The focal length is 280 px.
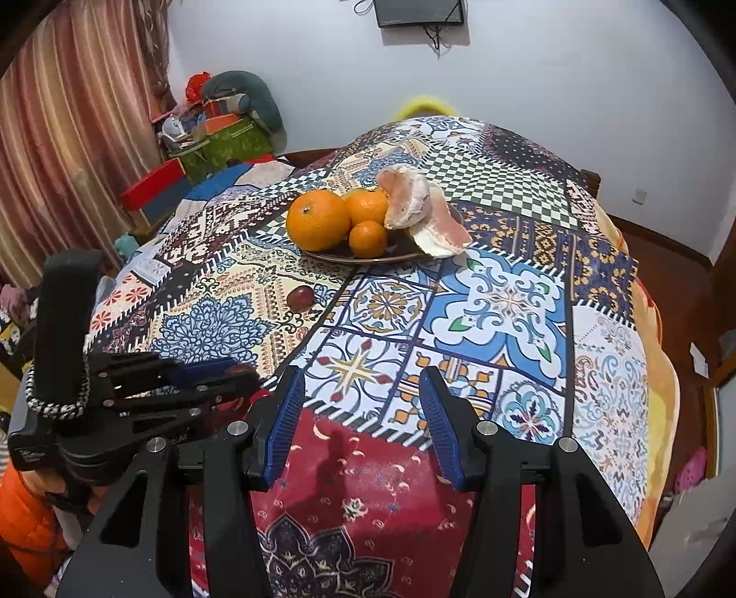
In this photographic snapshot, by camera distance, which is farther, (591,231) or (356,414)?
(591,231)

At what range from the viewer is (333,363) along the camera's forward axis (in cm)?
20.5

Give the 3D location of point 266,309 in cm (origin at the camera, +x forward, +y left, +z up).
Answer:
(26.4, 8.9, -0.4)

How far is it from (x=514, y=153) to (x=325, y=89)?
49.17 inches

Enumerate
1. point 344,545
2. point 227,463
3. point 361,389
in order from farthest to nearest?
1. point 361,389
2. point 344,545
3. point 227,463

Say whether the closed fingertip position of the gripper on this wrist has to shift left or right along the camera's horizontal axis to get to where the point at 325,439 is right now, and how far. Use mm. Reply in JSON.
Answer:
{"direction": "left", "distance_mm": 22}

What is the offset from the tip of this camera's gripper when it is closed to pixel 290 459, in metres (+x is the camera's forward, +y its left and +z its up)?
(0.022, 0.042, -0.057)

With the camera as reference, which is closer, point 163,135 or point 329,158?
point 329,158

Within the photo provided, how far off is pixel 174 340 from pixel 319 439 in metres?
0.18

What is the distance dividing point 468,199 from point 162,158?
193.0 cm

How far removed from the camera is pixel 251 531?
4.4cm

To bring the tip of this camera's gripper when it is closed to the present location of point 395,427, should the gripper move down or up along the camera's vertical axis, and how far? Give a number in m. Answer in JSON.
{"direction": "down", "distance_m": 0.037}

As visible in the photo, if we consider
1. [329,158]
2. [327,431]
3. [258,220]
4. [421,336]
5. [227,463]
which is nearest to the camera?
[227,463]

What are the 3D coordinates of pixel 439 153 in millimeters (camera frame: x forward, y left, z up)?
(464, -150, 284)

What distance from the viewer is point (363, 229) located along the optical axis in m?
0.26

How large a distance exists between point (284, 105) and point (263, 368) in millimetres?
1714

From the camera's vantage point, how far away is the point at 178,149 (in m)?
1.28

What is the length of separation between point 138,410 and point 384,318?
0.19 m

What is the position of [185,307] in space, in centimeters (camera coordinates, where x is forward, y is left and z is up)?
(27.0, 18.9, -0.2)

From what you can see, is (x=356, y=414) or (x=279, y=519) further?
(x=356, y=414)

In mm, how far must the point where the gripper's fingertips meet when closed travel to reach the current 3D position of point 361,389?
59

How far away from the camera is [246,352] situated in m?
0.23

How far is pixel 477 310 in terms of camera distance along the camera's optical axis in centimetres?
21.6

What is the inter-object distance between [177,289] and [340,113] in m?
1.45

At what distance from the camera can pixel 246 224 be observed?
0.35 m

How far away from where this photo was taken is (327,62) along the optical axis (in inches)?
42.41

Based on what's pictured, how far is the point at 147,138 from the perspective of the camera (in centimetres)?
118.1
